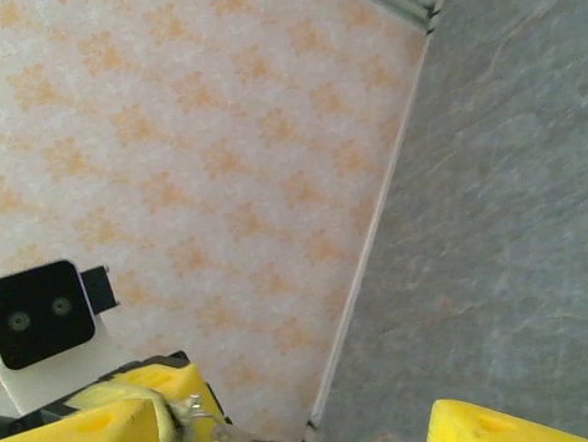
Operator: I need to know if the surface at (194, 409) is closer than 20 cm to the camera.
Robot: Yes
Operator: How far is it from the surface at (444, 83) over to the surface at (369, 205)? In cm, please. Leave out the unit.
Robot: 22.1
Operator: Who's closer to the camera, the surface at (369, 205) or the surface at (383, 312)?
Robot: surface at (383, 312)
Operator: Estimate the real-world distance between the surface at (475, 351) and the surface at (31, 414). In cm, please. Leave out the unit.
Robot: 36.4
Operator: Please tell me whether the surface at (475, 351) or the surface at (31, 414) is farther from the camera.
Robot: surface at (475, 351)
